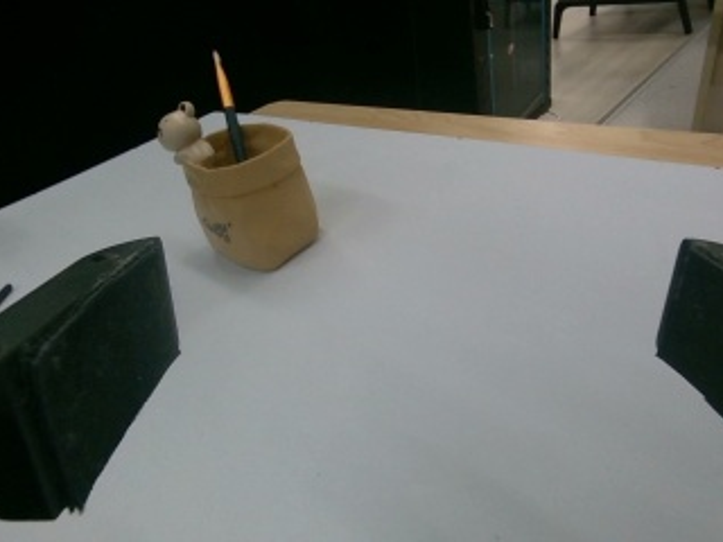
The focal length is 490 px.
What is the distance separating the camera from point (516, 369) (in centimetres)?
21.8

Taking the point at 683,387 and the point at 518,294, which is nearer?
the point at 683,387

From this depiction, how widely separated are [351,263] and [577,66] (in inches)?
109.69

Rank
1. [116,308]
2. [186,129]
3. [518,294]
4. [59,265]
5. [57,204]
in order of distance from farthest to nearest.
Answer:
1. [57,204]
2. [59,265]
3. [186,129]
4. [518,294]
5. [116,308]

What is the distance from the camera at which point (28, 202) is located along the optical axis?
556 mm

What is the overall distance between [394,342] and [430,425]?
0.180 feet

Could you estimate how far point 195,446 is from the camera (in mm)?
225

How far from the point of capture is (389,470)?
193 mm

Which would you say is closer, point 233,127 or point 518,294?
point 518,294

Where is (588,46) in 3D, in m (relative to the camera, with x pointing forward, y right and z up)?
(2.837, 1.356, 1.341)

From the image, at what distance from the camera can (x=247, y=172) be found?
11.42 inches

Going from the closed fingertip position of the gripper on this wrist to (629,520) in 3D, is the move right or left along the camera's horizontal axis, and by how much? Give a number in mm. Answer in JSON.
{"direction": "right", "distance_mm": 73}

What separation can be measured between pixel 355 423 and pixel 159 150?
19.89 inches

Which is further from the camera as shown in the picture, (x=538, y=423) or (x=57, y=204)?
(x=57, y=204)

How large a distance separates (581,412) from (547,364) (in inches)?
1.09

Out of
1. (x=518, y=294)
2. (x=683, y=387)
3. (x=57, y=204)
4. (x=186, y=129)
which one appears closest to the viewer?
(x=683, y=387)

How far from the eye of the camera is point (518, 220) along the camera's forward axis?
1.033 feet

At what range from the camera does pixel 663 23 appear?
2.865 m

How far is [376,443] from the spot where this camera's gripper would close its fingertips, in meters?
0.114

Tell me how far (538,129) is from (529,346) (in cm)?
31.3

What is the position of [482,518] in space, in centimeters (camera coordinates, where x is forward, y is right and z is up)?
(16.9, 4.2, -8.7)

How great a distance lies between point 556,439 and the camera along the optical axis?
0.611ft

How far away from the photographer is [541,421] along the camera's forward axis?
7.62 inches

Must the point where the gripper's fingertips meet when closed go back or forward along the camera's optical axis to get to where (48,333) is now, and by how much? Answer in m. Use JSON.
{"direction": "back", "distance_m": 0.048}

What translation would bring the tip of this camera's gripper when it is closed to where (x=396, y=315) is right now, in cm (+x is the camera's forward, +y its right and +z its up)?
(15.5, 0.4, -1.8)

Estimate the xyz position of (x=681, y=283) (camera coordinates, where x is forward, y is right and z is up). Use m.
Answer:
(0.080, 0.054, -0.002)

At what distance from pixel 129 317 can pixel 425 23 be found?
1524 mm
